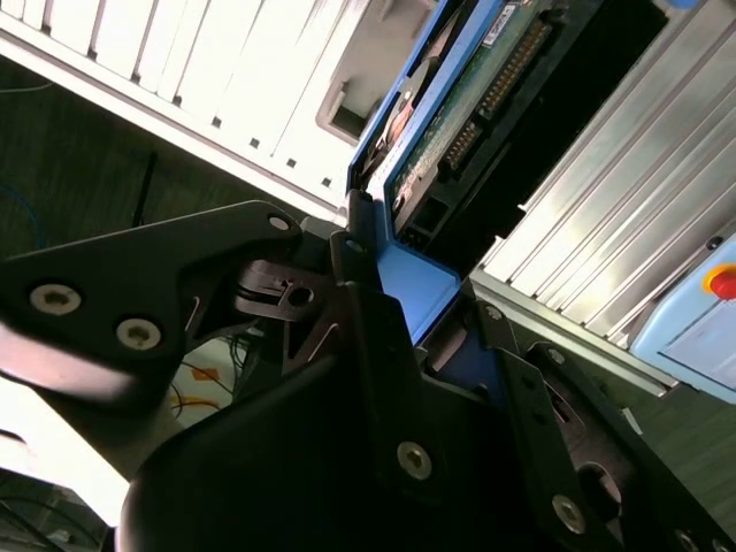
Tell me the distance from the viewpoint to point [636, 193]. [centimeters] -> 47.0 cm
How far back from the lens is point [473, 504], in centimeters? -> 7.1 cm
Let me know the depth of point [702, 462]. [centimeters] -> 193.9 cm
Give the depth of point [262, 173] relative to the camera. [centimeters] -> 46.4 cm
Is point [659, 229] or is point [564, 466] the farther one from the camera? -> point [659, 229]
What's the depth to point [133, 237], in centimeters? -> 8.5 cm
